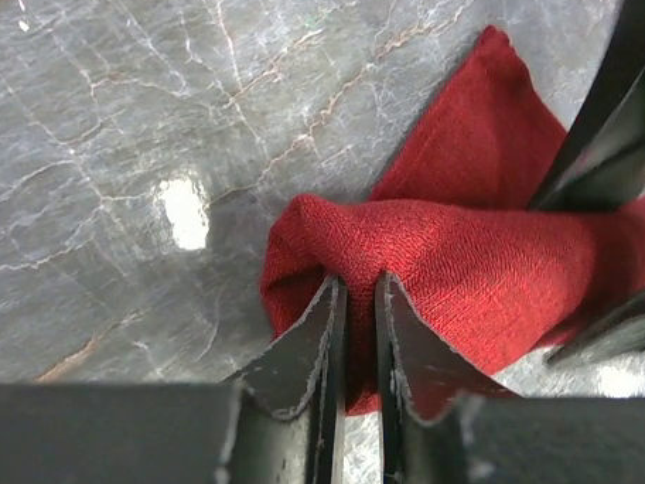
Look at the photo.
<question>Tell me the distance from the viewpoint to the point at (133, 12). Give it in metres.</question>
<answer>0.147 metres</answer>
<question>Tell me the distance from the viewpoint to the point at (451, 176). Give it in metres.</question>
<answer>0.205 metres</answer>
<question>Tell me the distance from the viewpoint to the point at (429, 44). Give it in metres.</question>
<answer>0.202 metres</answer>
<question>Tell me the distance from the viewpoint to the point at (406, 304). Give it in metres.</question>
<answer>0.117 metres</answer>
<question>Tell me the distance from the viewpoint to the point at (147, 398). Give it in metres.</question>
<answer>0.036 metres</answer>
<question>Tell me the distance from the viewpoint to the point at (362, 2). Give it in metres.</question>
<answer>0.185 metres</answer>
